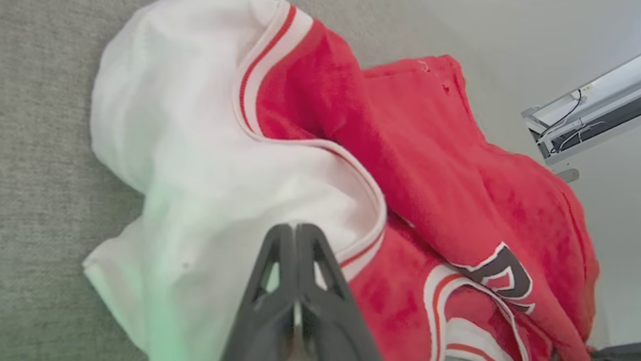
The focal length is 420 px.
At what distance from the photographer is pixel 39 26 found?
0.494ft

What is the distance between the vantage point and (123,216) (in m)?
0.14

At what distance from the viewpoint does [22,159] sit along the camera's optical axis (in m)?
0.13

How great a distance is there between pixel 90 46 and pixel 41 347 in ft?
0.37

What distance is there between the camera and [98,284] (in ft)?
0.41

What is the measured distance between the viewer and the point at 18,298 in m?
0.11

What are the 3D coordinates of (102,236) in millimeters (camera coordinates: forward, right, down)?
(135, -73, 19)

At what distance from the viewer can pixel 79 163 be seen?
139 mm

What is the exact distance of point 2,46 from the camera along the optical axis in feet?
0.45

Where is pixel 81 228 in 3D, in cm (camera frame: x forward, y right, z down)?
(13.1, -7.9, 1.6)

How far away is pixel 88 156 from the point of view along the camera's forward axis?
0.467 feet

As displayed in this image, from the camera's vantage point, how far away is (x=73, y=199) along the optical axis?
133 millimetres

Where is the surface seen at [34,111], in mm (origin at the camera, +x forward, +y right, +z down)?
(136, -99, -24)
